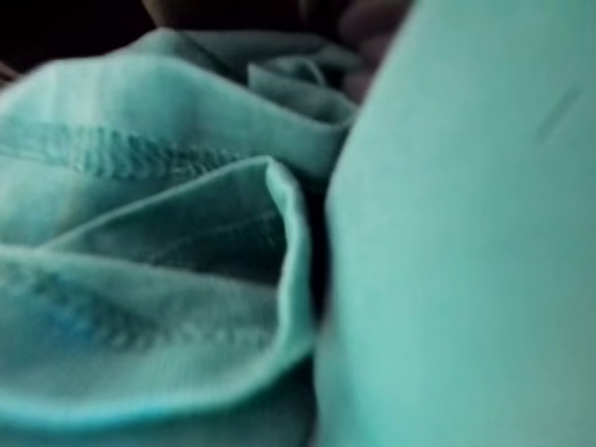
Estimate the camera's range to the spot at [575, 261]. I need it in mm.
62mm
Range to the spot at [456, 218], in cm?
8.3cm
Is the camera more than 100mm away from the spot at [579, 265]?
no
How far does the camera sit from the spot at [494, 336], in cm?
7.9cm
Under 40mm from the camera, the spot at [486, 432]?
no
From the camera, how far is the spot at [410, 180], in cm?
9.0cm
